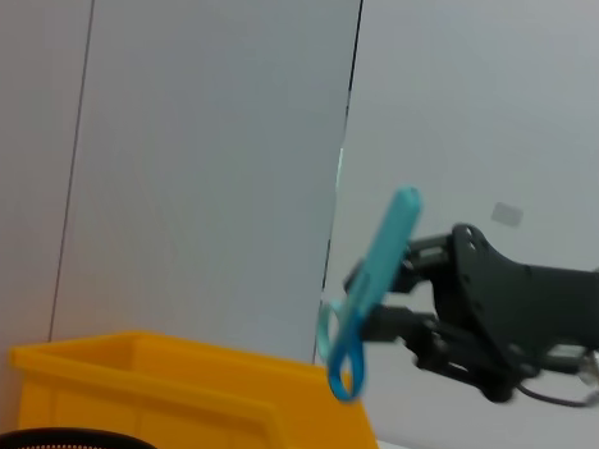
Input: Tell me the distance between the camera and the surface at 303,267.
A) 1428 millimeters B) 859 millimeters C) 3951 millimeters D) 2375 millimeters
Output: B
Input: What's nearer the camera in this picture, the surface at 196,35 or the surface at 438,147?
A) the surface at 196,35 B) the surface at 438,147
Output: A
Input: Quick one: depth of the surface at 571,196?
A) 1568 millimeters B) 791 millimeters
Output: B
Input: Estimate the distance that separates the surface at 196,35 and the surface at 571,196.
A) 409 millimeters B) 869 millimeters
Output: A
